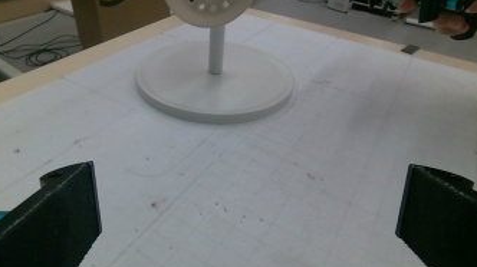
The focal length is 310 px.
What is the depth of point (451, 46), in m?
2.258
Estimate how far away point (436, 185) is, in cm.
8.0
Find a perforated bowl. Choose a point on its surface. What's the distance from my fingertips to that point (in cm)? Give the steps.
Where the fingertips would meet: at (243, 178), depth: about 11.4 cm
Perforated bowl: at (207, 5), depth: about 32.0 cm
Ahead = object depth - fingertip depth = 32.0 - 11.4 = 20.6 cm
Right of the fingertips: about -2.0 cm
Down from the fingertips: about -16.5 cm
Straight-line distance = sqrt(ahead^2 + right^2 + down^2) = sqrt(20.6^2 + (-2.0)^2 + (-16.5)^2) = 26.5 cm
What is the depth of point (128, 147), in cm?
31.6
